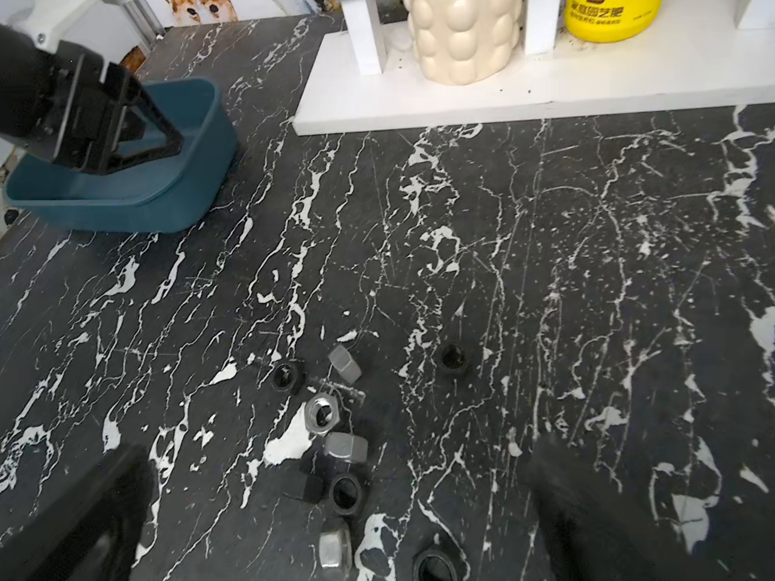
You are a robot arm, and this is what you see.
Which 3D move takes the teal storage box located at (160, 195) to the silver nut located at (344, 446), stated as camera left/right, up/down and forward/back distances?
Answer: 166 millimetres right; 149 millimetres down; 128 millimetres back
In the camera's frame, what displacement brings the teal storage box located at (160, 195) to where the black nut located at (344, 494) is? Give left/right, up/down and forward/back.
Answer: 166 millimetres right; 179 millimetres down; 121 millimetres back
